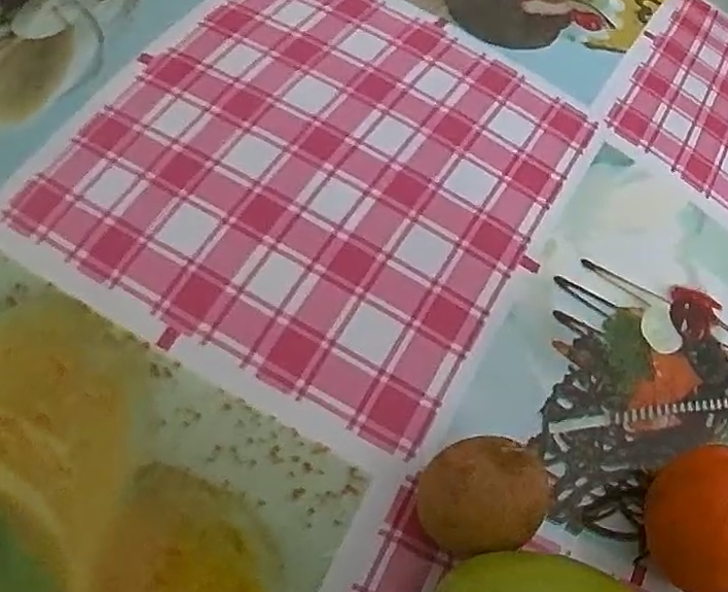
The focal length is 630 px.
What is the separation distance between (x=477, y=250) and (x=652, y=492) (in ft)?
0.242

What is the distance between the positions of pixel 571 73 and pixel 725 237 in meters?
0.075

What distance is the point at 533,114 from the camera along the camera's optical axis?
184mm

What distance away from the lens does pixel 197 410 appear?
0.433ft

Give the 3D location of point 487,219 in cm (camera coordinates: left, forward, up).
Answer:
(-3.2, 16.4, 2.0)

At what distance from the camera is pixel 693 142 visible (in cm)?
19.3

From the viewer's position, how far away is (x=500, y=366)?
147mm

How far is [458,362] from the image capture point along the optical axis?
146 millimetres

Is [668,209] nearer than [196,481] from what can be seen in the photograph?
No

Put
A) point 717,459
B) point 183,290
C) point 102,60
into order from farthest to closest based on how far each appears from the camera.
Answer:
point 102,60, point 183,290, point 717,459

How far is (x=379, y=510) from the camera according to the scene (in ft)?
0.421

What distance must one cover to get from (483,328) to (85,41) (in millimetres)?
151

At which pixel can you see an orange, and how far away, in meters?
(714, 520), 0.109 meters

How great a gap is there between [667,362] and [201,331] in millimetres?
119

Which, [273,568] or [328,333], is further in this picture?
[328,333]

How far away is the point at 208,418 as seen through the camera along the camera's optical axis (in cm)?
13.2

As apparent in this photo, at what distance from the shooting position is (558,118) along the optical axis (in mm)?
185

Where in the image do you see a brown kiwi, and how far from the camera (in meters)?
(481, 494), 0.113 meters

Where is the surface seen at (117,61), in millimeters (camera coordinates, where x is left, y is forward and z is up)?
(77, 171, 72)
